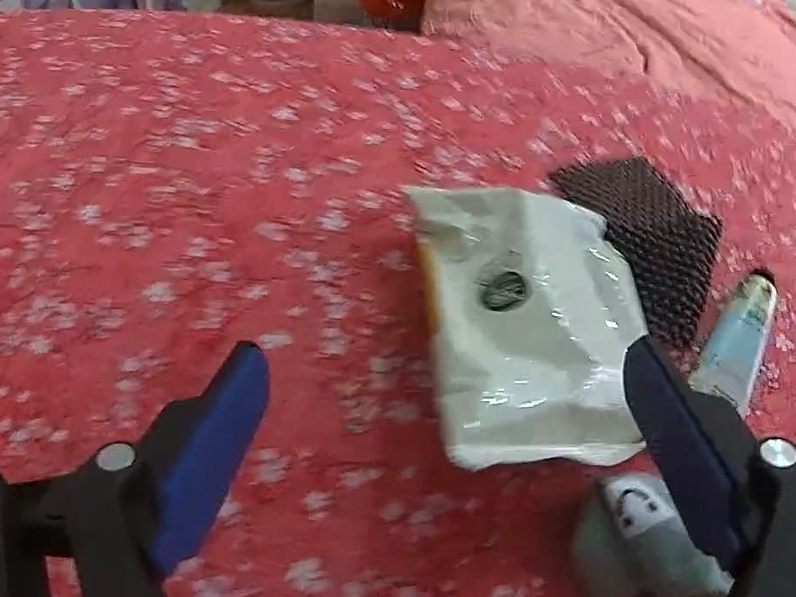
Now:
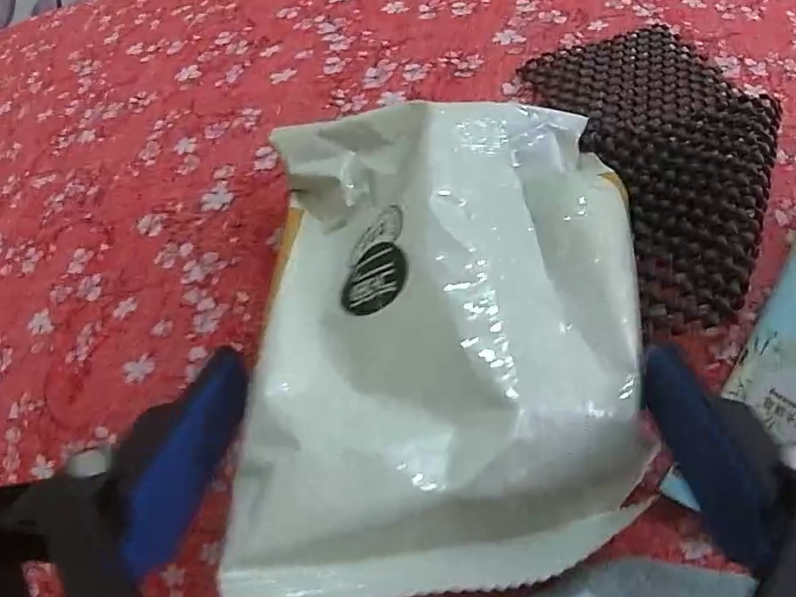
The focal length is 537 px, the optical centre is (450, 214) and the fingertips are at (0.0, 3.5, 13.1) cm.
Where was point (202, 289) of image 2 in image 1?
[331, 287]
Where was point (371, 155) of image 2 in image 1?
[480, 218]
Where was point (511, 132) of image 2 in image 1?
[569, 218]
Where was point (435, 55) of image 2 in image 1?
[489, 150]
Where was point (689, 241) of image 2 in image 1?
[663, 298]
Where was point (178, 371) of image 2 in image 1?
[316, 345]
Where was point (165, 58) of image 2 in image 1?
[256, 94]
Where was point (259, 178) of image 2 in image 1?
[369, 214]
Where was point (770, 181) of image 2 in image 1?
[711, 271]
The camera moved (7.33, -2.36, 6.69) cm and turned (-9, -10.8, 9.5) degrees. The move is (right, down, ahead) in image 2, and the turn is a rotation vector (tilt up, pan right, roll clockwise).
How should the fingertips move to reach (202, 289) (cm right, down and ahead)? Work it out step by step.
Match in image 1: (331, 287)
Lens distortion: too large to triangulate
Depth ≈ 15.4 cm
Right of the camera ≈ -7.8 cm
Down from the camera ≈ 2.4 cm
From the fingertips = (right, down, depth) − fingertips = (-7.8, 2.4, 15.4) − (0.0, 3.5, 13.1) = (-7.8, -1.1, 2.3) cm
Is that point where the fingertips would close? no
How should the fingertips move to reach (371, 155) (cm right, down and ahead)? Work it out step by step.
Match in image 1: (480, 218)
Lens distortion: small
Without the rotation = (480, 218) rotated by (9, 10.8, -9.5) degrees = (578, 118)
Disparity in x = 578 − 371 = 207 px
Pixels from centre = 578 − 450 = 128 px
Depth = (focal length × move right − pixels from centre × move ahead) / disparity = (537 × 7.33 − 128 × 6.69) / 207 = (3936.21 − 856.32) / 207 = 3079.89 / 207 = 14.9 cm
Right of the camera = (x − centre x) × depth / focal length = (371 − 450) × 14.9 / 537 = -2.2 cm
Down from the camera = (y − centre y) × depth / focal length = (155 − 214) × 14.9 / 537 = -1.6 cm
From the fingertips = (right, down, depth) − fingertips = (-2.2, -1.6, 14.9) − (0.0, 3.5, 13.1) = (-2.2, -5.1, 1.8) cm
Is that point where the fingertips would close? no
